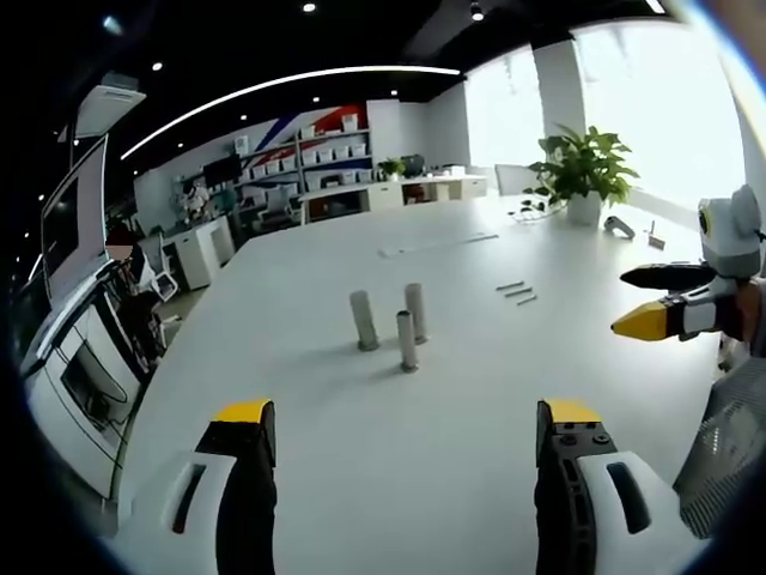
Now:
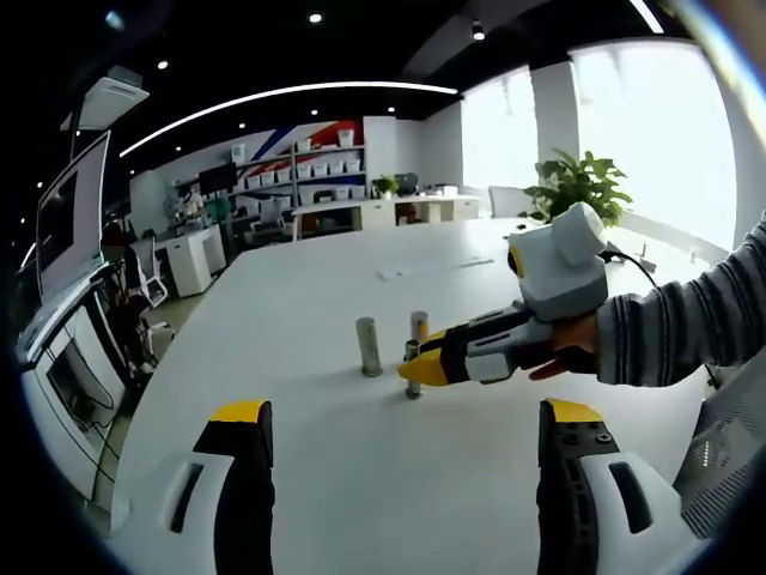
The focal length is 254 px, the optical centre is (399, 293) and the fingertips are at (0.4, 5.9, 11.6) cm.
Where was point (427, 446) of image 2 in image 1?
[422, 419]
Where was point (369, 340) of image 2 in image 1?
[364, 315]
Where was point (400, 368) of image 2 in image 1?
[395, 341]
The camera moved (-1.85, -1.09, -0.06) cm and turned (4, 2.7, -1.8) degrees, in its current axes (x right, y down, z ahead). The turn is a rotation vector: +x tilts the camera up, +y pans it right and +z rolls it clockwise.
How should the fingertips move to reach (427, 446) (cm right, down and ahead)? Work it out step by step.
Same point in image 1: (422, 419)
Lens distortion: too large to triangulate
Depth ≈ 18.3 cm
Right of the camera ≈ 2.4 cm
Down from the camera ≈ 12.7 cm
Offset = (right, down, depth) − fingertips = (2.4, 12.7, 18.3) − (0.4, 5.9, 11.6) = (2.0, 6.8, 6.7) cm
Between the fingers? no
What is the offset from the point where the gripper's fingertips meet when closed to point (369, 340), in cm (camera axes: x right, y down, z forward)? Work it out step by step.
Same point in image 1: (364, 315)
Lens distortion: small
Without the rotation = (364, 315) rotated by (-4, -2.7, 1.8) degrees = (350, 332)
Parallax in x = 350 − 369 = -19 px
Pixels from centre = 350 − 399 = -49 px
Depth = (focal length × move right − pixels from centre × move ahead) / parallax = (254 × (-1.85) − (-49) × (-0.06)) / (-19) = (-469.9 − 2.94) / (-19) = -472.84 / (-19) = 24.9 cm
Right of the camera ≈ -3.0 cm
Down from the camera ≈ 4.8 cm
Offset = (right, down, depth) − fingertips = (-3.0, 4.8, 24.9) − (0.4, 5.9, 11.6) = (-3.4, -1.1, 13.3) cm
Between the fingers? no
